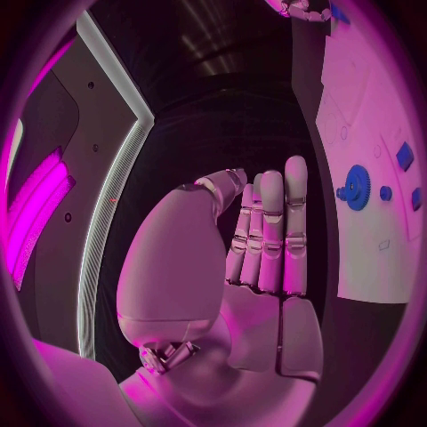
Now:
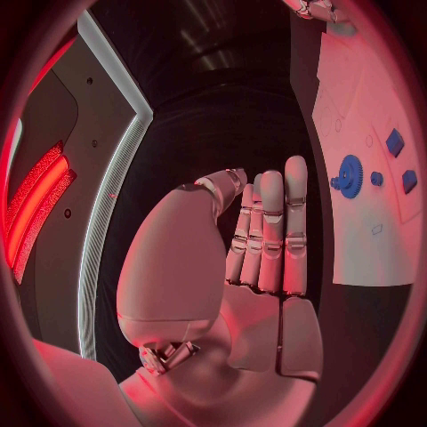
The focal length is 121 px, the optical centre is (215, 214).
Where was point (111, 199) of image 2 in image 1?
[112, 204]
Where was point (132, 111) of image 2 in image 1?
[133, 116]
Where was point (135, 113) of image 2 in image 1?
[136, 118]
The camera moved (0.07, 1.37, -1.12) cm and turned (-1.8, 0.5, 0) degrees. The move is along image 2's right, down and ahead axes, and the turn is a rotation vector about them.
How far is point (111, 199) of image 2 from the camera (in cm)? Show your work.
Match in image 1: (112, 204)
Lens distortion: too large to triangulate
Depth by eye ≈ 135.1 cm
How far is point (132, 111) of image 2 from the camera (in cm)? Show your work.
Match in image 1: (133, 116)
Lens distortion: too large to triangulate
Depth by eye ≈ 145.4 cm
